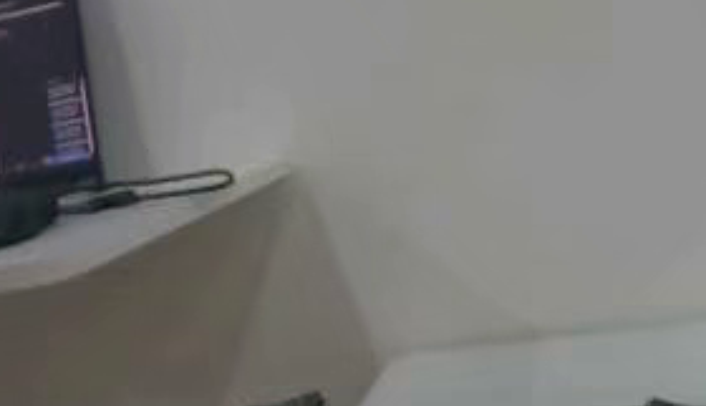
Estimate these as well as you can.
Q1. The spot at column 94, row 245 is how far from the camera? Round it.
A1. 53 cm.

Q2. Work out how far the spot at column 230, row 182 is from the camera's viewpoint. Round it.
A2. 67 cm.

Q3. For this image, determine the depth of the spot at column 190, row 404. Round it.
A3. 90 cm.

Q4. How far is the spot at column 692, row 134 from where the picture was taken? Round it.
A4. 69 cm.

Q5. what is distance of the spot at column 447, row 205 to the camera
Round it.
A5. 77 cm.

